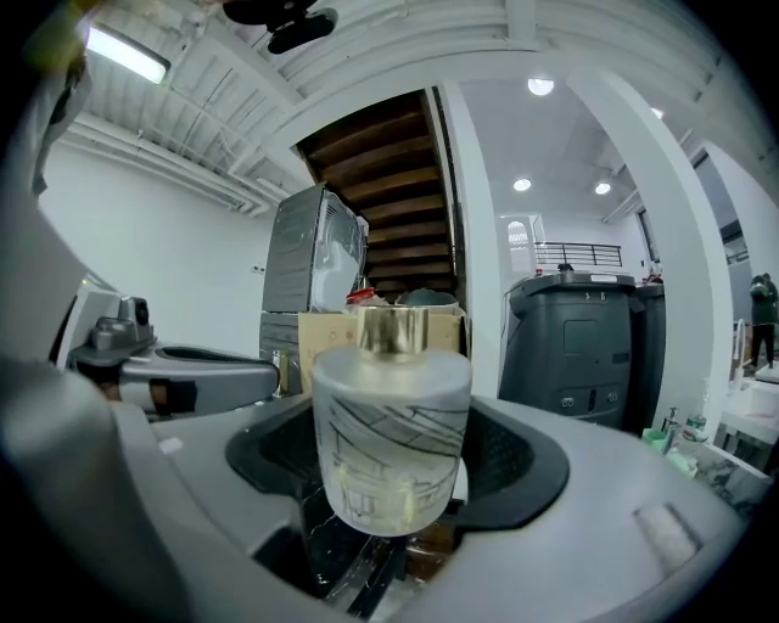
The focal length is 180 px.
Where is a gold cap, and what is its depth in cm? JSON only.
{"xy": [393, 331], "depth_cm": 6.5}
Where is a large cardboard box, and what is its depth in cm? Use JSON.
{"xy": [320, 331], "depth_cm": 53.6}
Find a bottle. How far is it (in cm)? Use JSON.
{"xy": [391, 397], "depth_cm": 4.9}
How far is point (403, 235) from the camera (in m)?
1.912
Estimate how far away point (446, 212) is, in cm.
156.8
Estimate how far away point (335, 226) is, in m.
1.073
